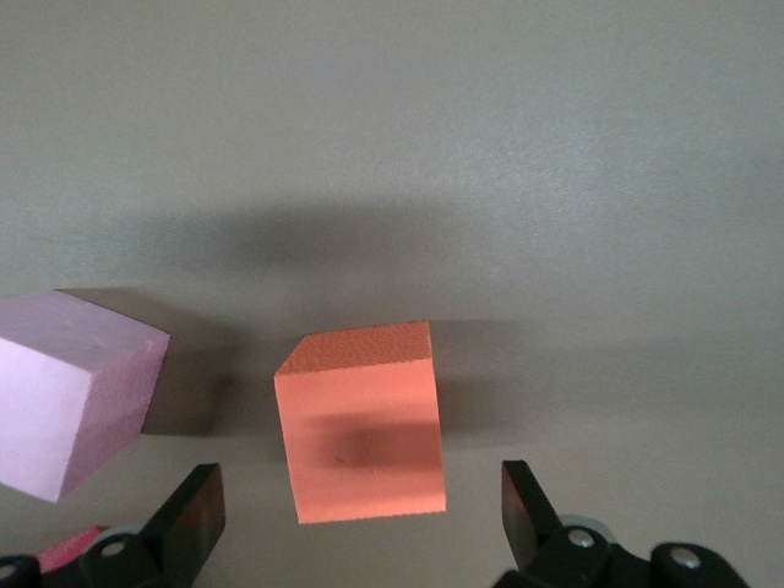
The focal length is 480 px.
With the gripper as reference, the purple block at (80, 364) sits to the left.
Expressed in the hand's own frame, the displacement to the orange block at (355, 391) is 0.003 metres to the left, 0.023 metres up and 0.014 metres forward.
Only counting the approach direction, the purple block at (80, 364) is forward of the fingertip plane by 0.021 metres.
